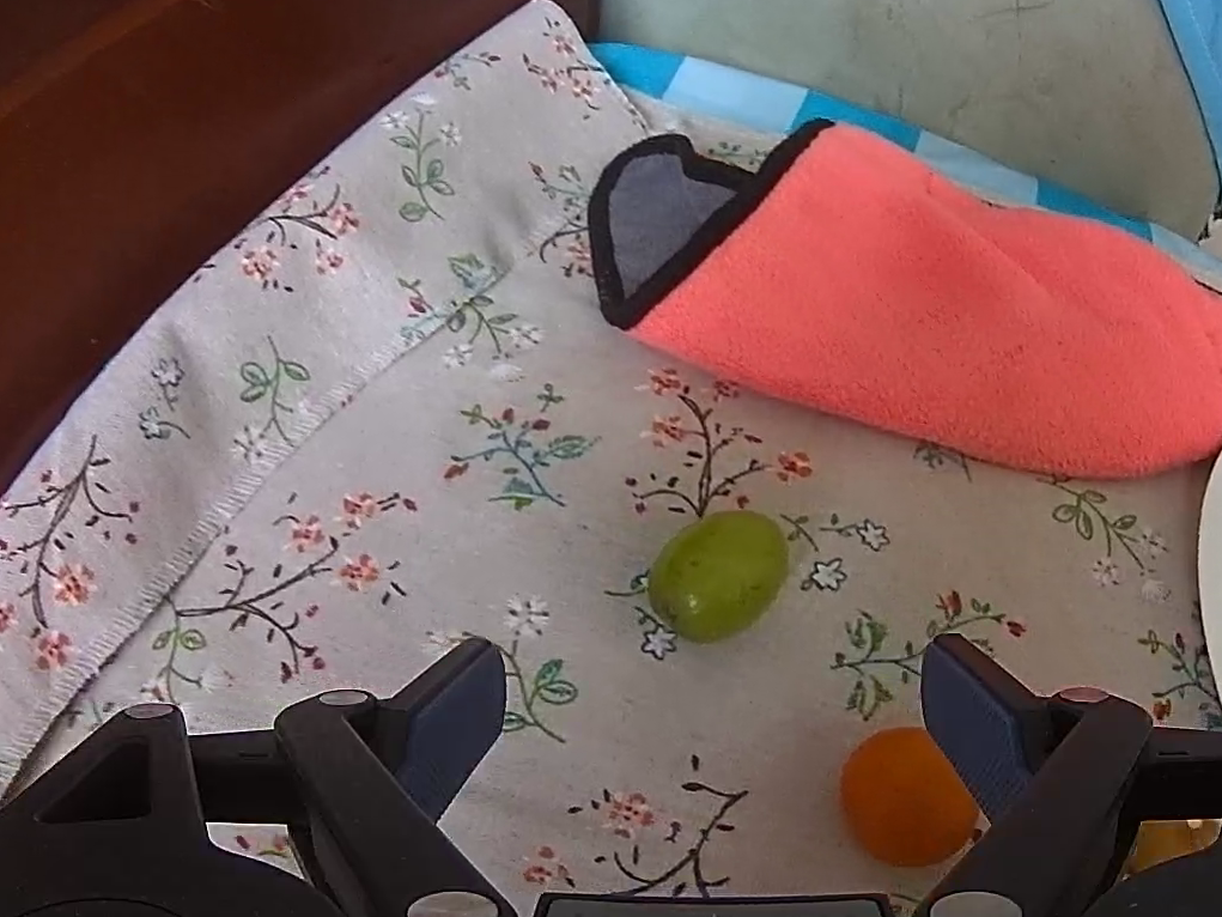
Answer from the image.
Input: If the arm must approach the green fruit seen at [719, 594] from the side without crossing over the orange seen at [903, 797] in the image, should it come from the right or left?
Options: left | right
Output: left
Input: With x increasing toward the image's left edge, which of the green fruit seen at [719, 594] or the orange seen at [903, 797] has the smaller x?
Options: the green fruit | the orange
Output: the orange
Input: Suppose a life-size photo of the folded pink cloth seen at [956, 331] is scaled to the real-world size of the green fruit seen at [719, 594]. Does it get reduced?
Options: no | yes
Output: yes
